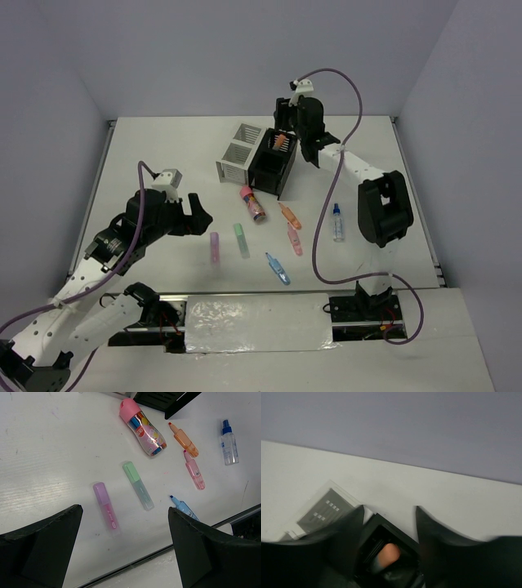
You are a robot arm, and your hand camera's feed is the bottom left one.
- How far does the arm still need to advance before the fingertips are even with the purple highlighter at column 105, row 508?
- 3.9 inches.
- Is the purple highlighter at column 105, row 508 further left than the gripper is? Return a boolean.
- True
